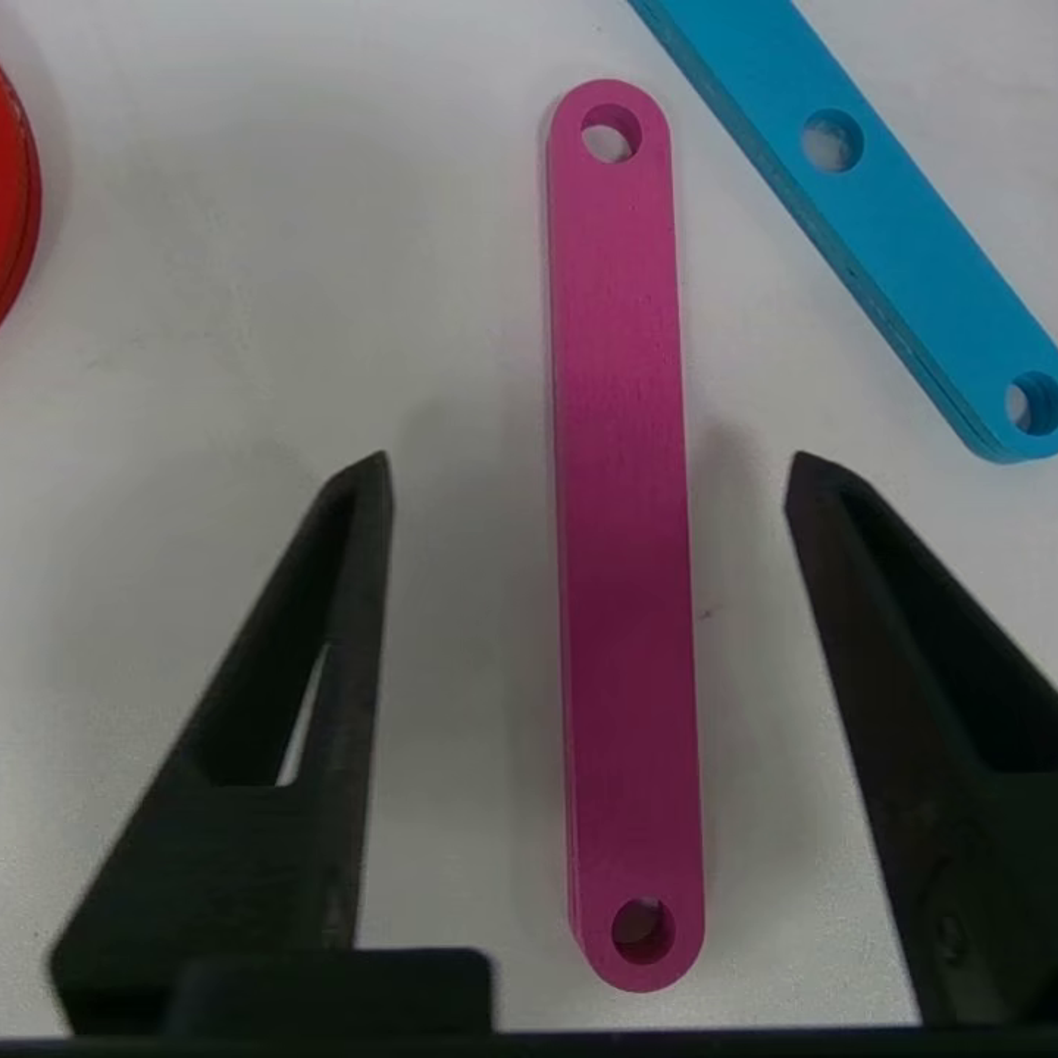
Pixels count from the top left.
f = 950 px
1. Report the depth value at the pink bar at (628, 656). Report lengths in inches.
5.2 in
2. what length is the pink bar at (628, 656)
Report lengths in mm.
127 mm
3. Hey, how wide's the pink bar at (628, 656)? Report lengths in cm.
1.8 cm
